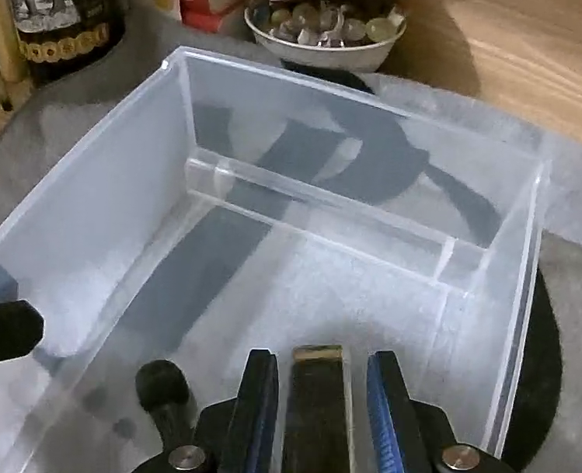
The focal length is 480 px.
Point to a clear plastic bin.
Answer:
[525,279]

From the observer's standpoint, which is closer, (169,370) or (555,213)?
(169,370)

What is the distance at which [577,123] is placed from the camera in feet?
1.02

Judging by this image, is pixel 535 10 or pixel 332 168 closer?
pixel 332 168

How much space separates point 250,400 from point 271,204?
5.90 inches

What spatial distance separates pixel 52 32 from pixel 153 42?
0.07m

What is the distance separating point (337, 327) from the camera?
0.657 feet

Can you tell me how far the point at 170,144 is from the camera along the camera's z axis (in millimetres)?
213

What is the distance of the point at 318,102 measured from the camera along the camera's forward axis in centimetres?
18.8

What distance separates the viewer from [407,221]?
21.4cm

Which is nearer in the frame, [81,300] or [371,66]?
[81,300]

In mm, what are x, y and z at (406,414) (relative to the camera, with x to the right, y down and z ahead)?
(23, 36, 91)

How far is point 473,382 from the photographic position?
185mm

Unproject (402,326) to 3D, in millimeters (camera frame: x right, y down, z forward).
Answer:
(48, 39, 201)

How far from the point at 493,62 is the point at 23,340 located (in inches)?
13.47

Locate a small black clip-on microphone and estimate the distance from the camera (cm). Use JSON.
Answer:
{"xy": [164, 388], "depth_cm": 16.1}

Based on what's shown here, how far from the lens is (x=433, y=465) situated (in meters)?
0.08

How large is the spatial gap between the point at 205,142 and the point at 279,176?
1.60 inches

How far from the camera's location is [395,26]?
285 millimetres
